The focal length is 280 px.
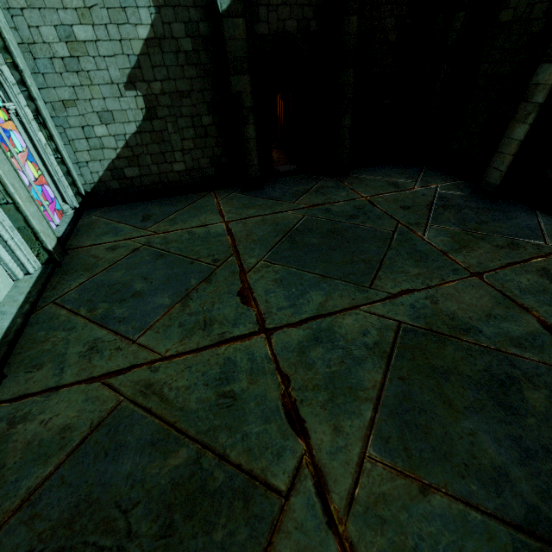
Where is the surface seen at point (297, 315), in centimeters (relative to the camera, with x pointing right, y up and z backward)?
(38, -68, -475)

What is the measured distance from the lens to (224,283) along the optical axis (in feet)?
18.0

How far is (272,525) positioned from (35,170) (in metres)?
9.31

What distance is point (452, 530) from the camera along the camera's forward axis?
2566mm

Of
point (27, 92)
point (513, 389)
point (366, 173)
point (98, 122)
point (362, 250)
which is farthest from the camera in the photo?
point (366, 173)

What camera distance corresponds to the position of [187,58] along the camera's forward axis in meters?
7.51

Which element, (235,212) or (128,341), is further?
(235,212)

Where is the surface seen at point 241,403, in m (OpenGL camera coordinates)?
(-0.45, -1.65, -3.58)

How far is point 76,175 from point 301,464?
9423mm

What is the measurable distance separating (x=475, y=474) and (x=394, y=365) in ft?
4.51

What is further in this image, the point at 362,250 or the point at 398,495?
the point at 362,250

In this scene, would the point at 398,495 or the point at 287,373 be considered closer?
the point at 398,495

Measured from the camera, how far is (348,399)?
356 cm

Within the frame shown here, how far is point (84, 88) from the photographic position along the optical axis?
7.22 metres

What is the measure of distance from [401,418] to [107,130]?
9696mm

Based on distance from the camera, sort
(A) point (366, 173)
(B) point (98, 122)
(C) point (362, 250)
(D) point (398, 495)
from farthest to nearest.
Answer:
(A) point (366, 173)
(B) point (98, 122)
(C) point (362, 250)
(D) point (398, 495)

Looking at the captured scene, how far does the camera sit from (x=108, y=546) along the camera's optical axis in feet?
8.44

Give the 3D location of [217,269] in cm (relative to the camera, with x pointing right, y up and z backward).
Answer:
(-123, 14, -585)

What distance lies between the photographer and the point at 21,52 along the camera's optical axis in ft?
21.5

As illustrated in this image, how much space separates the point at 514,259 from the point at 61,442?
823 cm

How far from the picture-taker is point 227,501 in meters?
2.80

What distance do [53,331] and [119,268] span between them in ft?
5.83

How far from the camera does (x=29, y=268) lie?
571 cm
